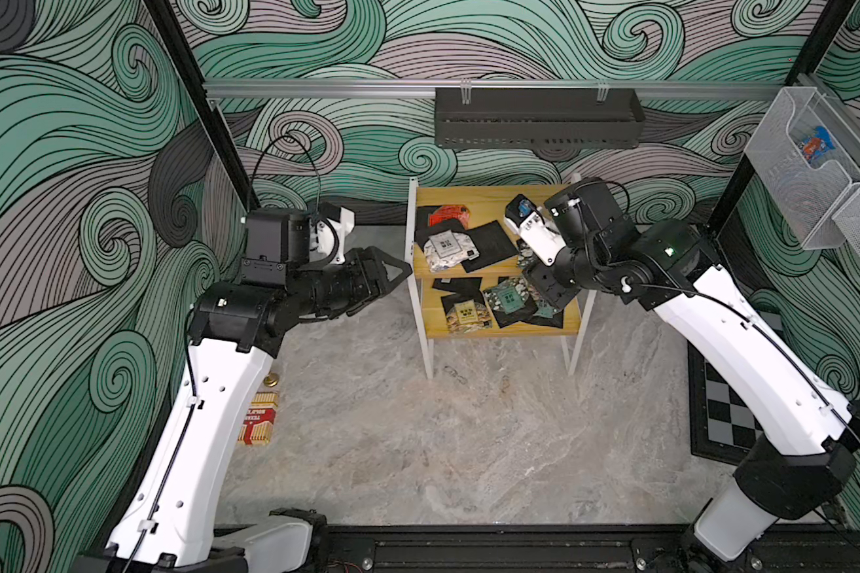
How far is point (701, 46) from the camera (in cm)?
92.7
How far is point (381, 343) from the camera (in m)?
1.02
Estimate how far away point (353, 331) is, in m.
1.04
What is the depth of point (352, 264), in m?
0.59
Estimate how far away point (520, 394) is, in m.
0.94
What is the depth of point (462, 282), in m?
0.91
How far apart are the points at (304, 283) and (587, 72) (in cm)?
73.1
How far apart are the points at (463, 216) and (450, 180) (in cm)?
42.8
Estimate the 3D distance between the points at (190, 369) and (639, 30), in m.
0.92
